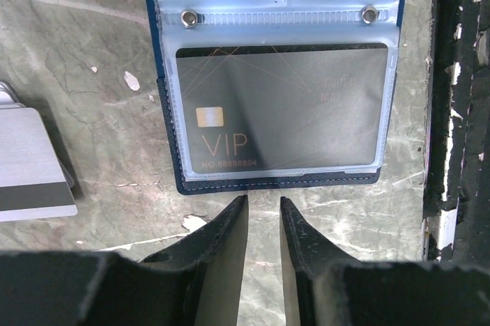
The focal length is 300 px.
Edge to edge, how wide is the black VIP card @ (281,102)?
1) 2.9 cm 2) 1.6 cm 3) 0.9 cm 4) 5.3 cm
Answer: 4
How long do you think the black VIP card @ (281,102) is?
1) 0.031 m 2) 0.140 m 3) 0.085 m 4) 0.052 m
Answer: 3
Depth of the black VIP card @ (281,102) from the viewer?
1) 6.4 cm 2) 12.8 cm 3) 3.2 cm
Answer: 2
